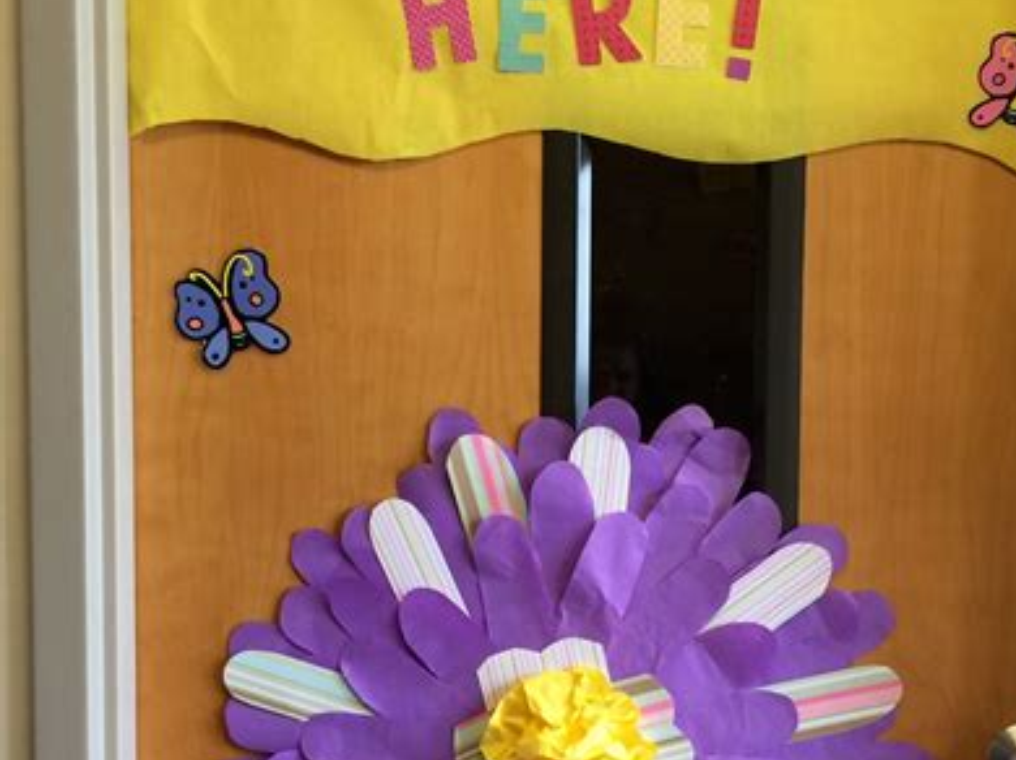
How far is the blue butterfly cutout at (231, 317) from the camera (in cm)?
115.4
